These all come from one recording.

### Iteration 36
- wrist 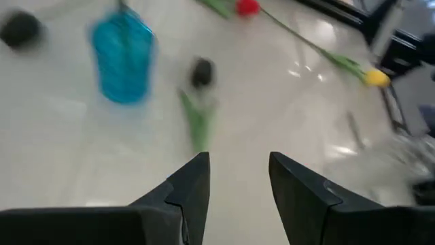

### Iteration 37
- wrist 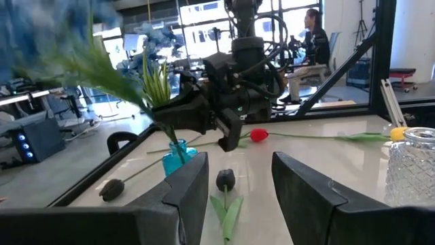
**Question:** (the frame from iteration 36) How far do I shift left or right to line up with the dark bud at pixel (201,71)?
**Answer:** Estimate: 37 mm left.

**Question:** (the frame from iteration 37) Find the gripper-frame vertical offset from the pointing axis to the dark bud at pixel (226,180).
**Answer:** Shift 174 mm down to line up.

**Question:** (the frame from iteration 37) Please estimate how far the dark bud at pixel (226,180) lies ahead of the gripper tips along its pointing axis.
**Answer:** The dark bud at pixel (226,180): 243 mm.

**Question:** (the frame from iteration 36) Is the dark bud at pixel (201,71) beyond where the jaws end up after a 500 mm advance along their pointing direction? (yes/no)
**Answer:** No

